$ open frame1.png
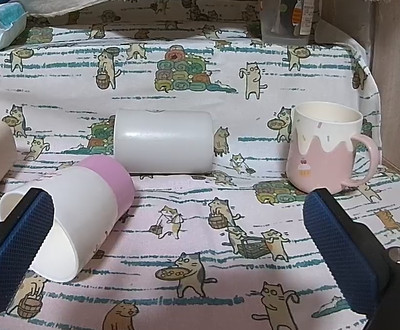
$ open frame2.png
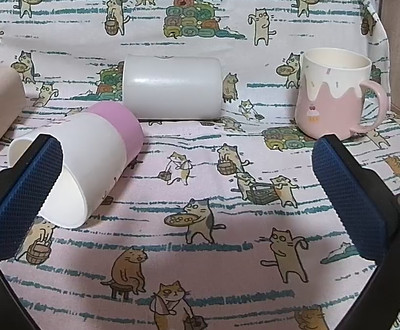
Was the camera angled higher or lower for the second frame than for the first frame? Lower
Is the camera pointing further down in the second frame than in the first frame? Yes
